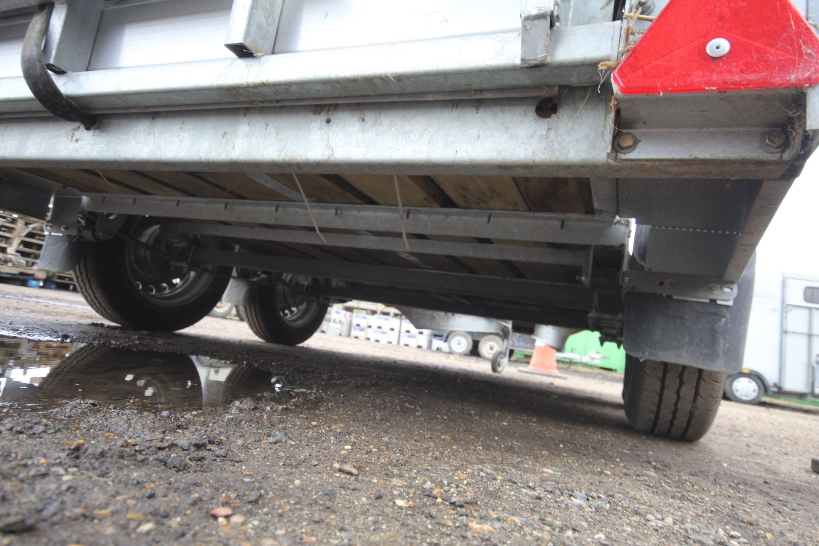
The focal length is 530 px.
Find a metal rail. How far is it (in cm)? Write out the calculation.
Location: (376, 218)
Opposite edges: (85, 205), (625, 234)
Apparent span = √((625 − 85)² + (234 − 205)²) = 541 px
Actual span ≈ 118.2 cm
Distance = focal length × actual span / apparent span = 530 × 118.2 / 541 = 115.8 cm
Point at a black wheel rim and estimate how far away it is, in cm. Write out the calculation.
Location: (163, 267)
Opposite edges: (131, 228), (193, 300)
Apparent span = √((193 − 131)² + (300 − 228)²) = 95 px
Actual span ≈ 32.8 cm
Distance = focal length × actual span / apparent span = 530 × 32.8 / 95 = 183.0 cm
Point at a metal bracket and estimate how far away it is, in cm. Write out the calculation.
Location: (680, 286)
Opposite edges: (622, 279), (736, 292)
Apparent span = √((736 − 622)² + (292 − 279)²) = 115 px
Actual span ≈ 24.0 cm
Distance = focal length × actual span / apparent span = 530 × 24.0 / 115 = 110.6 cm
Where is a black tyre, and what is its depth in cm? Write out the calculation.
Location: (147, 280)
Opposite edges: (77, 267), (221, 293)
Apparent span = √((221 − 77)² + (293 − 267)²) = 146 px
Actual span ≈ 49.7 cm
Distance = focal length × actual span / apparent span = 530 × 49.7 / 146 = 180.4 cm
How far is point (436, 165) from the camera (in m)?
0.787
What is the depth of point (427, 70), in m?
0.744
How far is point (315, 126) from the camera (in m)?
0.854
